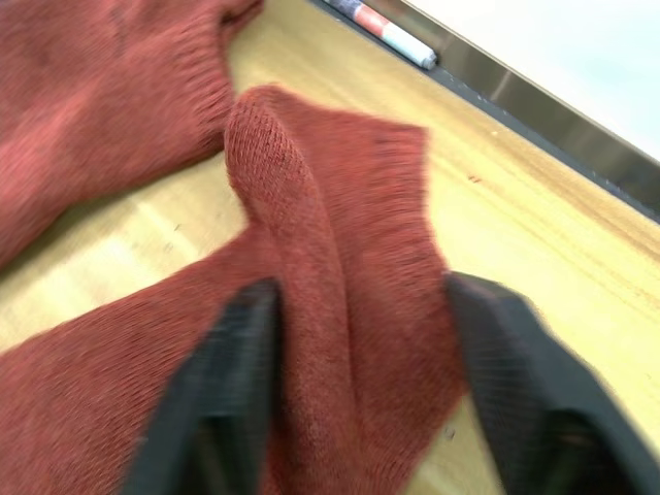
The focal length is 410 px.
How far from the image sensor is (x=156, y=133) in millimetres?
120

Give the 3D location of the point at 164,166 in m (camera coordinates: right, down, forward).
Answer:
(-0.049, -0.023, 0.120)

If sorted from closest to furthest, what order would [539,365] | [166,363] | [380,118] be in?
[539,365] → [166,363] → [380,118]

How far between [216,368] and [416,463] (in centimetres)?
5.2

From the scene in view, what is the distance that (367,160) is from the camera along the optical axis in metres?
0.114

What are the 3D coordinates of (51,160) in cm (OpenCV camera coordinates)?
(-7.6, -2.3, 10.9)

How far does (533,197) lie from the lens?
0.394ft

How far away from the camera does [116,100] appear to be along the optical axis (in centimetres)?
11.9

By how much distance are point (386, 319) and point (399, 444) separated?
0.089 ft

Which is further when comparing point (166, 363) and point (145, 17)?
point (145, 17)

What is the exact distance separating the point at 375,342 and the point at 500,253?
0.152ft

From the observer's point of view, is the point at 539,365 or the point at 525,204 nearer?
the point at 539,365

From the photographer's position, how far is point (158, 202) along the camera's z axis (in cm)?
11.7

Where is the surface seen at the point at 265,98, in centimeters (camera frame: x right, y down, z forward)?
(-1.8, -4.0, 11.0)

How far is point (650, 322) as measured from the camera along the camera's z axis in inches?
4.24

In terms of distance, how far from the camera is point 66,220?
11.3 cm

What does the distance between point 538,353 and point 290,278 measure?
5.2 cm

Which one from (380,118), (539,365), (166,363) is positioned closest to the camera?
(539,365)

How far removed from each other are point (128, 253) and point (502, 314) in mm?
95

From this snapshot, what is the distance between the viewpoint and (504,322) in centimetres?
7.2

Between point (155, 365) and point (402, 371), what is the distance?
0.055m

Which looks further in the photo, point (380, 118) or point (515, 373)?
point (380, 118)

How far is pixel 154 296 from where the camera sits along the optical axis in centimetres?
9.9
